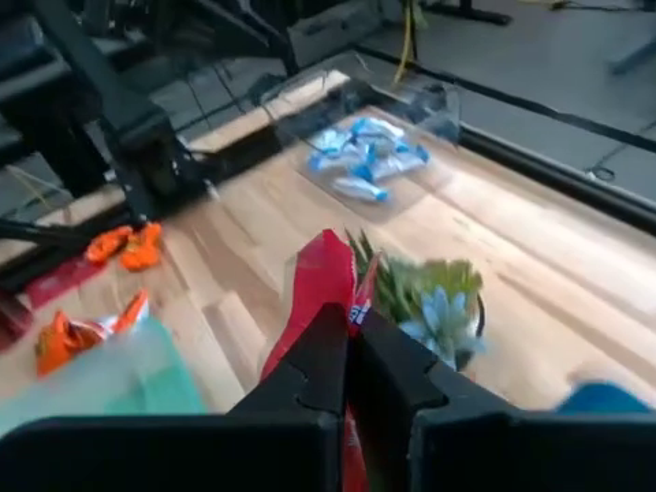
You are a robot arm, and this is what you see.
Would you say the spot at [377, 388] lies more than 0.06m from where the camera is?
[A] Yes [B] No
A
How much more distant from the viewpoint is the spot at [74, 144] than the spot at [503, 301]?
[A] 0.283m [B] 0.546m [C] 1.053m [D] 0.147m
B
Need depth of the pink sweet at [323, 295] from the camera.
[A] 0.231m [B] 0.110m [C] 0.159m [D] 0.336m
B
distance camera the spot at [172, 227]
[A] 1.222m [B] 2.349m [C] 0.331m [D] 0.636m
D
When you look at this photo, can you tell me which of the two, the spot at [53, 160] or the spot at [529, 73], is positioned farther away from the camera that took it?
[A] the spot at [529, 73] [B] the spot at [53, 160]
A
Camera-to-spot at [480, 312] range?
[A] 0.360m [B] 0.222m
A
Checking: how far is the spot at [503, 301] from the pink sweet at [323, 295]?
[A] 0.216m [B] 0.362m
B
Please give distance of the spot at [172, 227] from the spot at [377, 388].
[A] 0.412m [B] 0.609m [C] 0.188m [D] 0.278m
B
